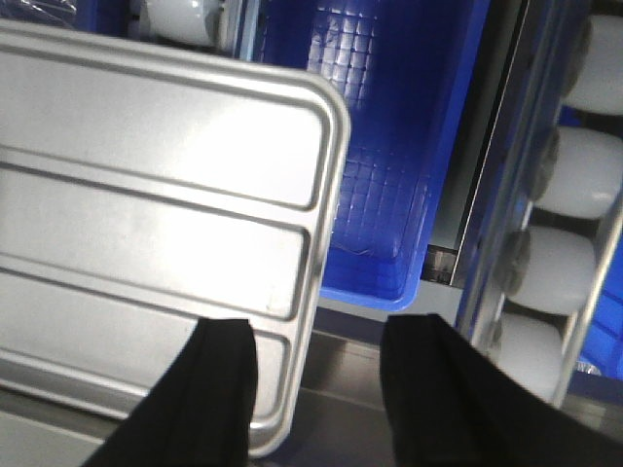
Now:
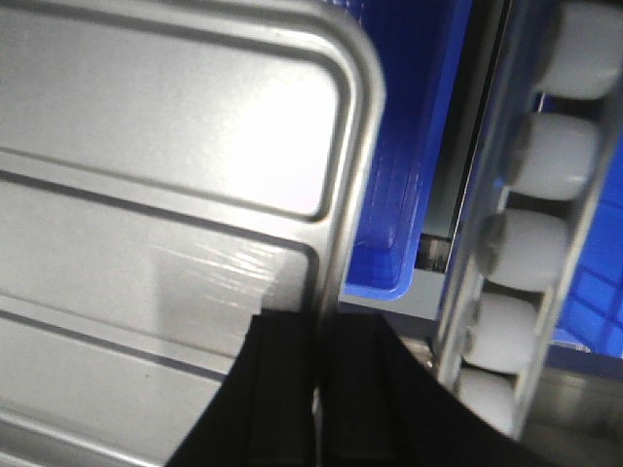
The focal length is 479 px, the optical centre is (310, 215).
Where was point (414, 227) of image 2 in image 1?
[421, 237]
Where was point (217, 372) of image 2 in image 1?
hidden
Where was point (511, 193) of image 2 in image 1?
[535, 209]
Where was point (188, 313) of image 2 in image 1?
hidden
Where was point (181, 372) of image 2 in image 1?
hidden
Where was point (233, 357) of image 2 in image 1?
hidden
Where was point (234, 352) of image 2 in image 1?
hidden
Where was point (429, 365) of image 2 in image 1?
hidden
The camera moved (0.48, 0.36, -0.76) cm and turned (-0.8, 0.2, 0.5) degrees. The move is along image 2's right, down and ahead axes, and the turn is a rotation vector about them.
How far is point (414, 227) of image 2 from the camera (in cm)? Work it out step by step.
In image 1: (421, 237)
Lens distortion: small
With the camera's turn undone = (421, 237) rotated by (0.8, -0.2, -0.5) degrees = (419, 229)
Shift in x = 419 − 414 = 5 px, too small to triangulate
Estimated depth ≈ 54.7 cm
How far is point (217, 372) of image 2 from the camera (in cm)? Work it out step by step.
In image 1: hidden, so can't triangulate
Estimated depth ≈ 13.2 cm
